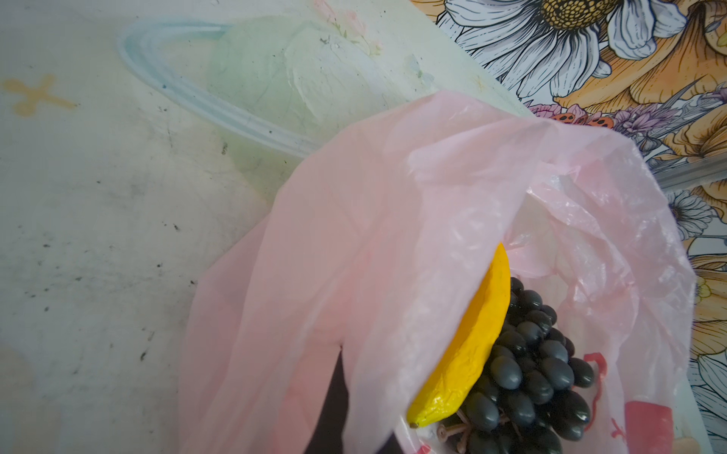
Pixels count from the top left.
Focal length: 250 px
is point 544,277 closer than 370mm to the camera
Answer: yes
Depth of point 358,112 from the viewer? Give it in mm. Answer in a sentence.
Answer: It's roughly 231mm from the lens.
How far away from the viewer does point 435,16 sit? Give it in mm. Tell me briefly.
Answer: 398mm, roughly.
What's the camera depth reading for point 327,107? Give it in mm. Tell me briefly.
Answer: Depth: 214mm.
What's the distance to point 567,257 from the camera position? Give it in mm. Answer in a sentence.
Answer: I'd say 238mm.
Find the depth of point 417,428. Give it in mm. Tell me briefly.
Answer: 162mm from the camera.
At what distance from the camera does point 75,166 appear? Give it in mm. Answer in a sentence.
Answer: The camera is 118mm from point 75,166.
